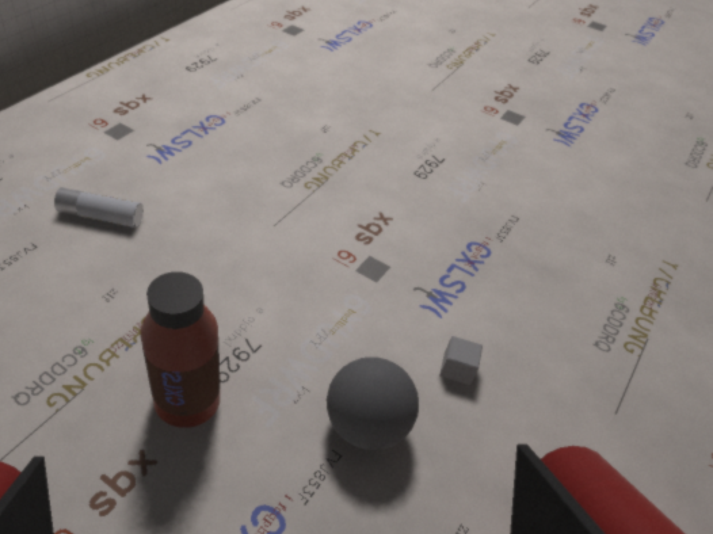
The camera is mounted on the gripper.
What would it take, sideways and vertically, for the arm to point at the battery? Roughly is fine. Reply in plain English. Go 6in to the left and 1in up.
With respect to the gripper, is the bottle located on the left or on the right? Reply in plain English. Easy: left.
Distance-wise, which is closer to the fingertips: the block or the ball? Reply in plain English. Should be the ball.
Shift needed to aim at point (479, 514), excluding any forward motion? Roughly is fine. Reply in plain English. About 5in to the right and 6in down.
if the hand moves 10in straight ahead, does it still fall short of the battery Yes
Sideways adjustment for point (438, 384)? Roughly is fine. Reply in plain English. 4in to the right or so.
